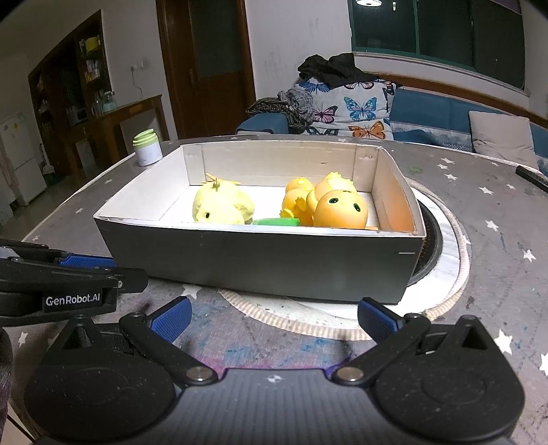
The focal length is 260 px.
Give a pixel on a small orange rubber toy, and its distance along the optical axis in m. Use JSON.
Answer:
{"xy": [297, 193], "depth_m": 0.258}

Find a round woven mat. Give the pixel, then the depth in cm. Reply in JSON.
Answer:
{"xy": [450, 260], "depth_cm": 21.8}

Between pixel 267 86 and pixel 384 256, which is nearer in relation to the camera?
pixel 384 256

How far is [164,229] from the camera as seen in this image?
0.179m

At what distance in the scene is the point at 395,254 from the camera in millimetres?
157

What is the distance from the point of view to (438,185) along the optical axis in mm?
340

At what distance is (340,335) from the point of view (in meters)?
0.167

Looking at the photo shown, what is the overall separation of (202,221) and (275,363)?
0.460 feet

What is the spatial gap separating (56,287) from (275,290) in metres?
0.157

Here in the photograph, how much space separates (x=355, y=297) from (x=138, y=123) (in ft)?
9.103

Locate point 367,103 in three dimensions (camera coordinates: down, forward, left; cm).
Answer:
(-73.8, 138.8, -57.1)

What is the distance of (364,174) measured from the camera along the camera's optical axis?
1.038 feet

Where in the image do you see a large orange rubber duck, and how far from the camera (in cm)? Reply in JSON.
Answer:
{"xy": [340, 209], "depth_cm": 17.5}

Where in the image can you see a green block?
[276,222]

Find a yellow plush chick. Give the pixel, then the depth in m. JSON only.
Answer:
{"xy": [223, 205], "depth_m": 0.237}

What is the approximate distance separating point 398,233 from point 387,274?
0.114ft

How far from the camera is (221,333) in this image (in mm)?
178

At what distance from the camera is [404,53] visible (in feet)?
5.993

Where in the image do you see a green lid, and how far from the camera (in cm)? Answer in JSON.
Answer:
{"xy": [145, 137], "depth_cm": 50.8}

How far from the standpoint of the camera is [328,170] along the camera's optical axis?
327 millimetres

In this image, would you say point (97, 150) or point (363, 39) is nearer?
point (363, 39)

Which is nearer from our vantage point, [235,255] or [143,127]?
[235,255]

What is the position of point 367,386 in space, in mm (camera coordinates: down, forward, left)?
(41, 51, -23)
